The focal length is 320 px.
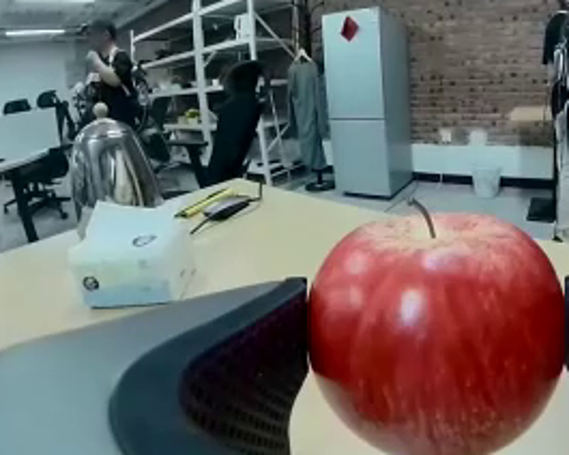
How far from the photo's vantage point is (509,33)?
1.728 metres

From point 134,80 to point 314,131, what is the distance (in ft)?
4.954

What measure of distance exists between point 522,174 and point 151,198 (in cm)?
265.7

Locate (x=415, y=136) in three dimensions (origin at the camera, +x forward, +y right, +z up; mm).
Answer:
(2699, 1146, 804)

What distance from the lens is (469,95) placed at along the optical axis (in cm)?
218.7

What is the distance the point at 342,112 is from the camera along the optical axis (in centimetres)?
244.5

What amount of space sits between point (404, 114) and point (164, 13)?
170.90 inches

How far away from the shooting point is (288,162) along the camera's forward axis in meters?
3.272

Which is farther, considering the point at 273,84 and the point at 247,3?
the point at 273,84

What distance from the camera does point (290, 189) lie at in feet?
10.433

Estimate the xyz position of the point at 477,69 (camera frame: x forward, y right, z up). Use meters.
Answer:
(2.043, 1.476, 1.237)

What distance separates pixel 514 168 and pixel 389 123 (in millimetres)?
1147

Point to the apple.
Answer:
[434,331]

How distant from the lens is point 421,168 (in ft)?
9.113

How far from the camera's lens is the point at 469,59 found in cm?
205.3

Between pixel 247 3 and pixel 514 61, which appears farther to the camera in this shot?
pixel 247 3

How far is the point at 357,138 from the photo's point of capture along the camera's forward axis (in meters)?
2.455
